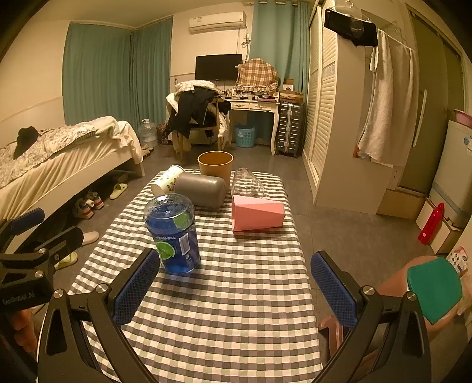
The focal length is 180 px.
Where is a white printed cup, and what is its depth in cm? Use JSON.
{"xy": [164, 185], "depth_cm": 39.5}
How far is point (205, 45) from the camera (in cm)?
211.4
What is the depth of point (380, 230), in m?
1.06
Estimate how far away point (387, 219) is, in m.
1.17
